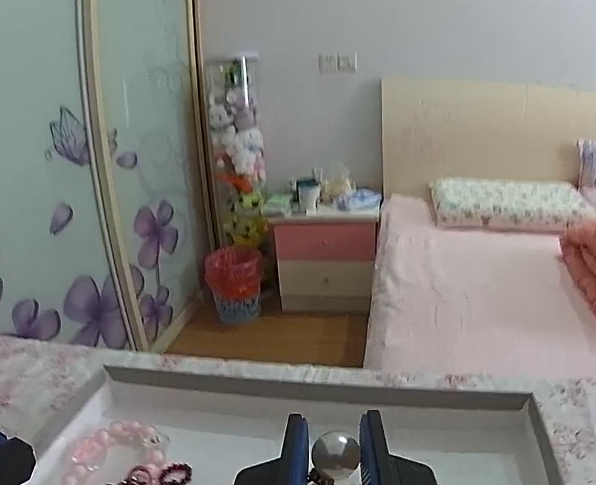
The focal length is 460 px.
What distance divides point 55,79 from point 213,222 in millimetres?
1251

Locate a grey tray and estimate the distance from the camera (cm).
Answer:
(548, 462), 21.3 cm

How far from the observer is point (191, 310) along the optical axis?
7.030 feet

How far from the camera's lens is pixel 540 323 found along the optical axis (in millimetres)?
991

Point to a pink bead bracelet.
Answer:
(90, 462)

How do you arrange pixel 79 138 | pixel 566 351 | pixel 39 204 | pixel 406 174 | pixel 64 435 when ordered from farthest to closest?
pixel 406 174
pixel 79 138
pixel 39 204
pixel 566 351
pixel 64 435

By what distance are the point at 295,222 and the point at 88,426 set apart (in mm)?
1672

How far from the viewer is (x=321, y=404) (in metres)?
0.301

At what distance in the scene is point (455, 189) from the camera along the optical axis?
71.78 inches

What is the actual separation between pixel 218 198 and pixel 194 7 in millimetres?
1002

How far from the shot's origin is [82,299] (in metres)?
1.399

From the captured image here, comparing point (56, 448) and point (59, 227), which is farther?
point (59, 227)

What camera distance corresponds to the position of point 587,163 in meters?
1.759

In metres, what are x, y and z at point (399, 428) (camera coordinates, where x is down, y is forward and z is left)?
(0.123, 0.284, -0.068)

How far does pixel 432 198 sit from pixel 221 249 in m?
0.990

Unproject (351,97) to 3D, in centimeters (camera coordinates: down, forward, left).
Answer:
(-68.8, 208.9, -23.9)

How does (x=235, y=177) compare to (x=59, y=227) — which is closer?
(x=59, y=227)

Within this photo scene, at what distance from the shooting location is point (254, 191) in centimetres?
214.2

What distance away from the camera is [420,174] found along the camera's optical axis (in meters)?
2.045
